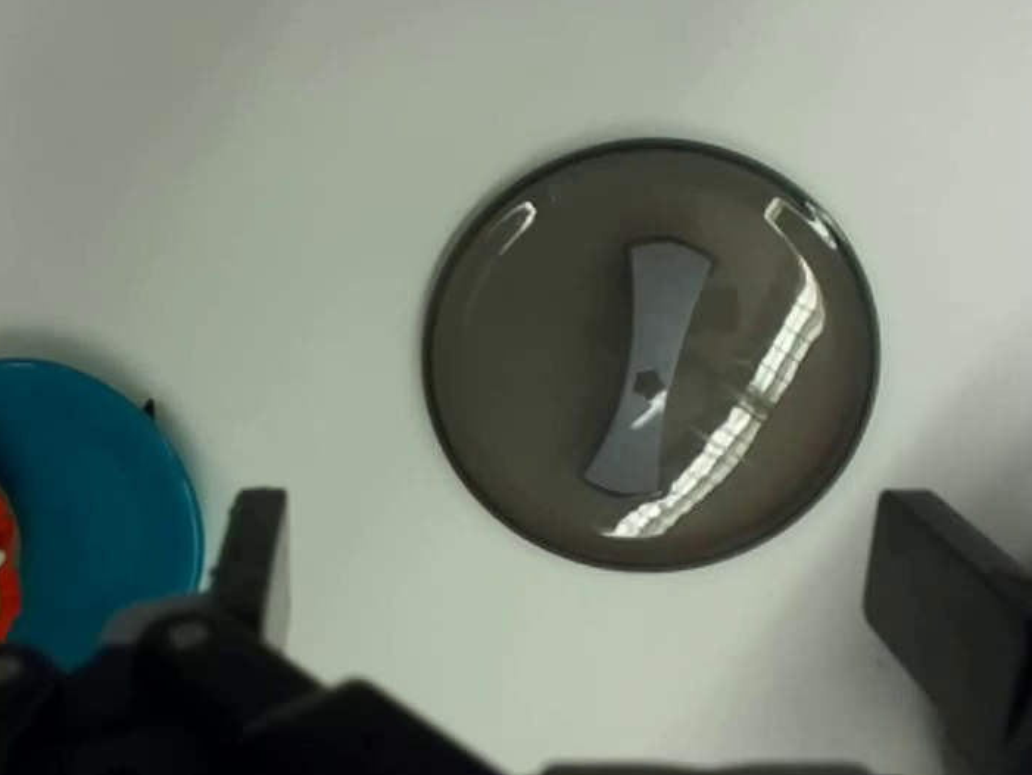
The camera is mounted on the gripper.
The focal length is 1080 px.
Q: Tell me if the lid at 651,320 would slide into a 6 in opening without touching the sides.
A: yes
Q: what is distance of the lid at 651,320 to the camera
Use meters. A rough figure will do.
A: 0.28 m
